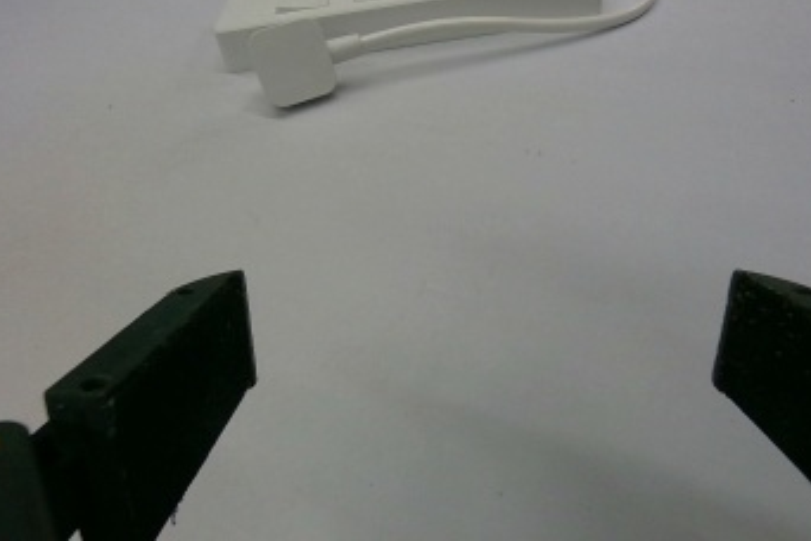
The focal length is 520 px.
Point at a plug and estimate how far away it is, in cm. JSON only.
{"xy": [288, 48], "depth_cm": 24.4}
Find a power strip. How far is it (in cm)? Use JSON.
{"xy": [356, 1], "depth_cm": 28.1}
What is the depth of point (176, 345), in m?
0.07
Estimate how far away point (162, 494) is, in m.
0.07
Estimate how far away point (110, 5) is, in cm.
39.0
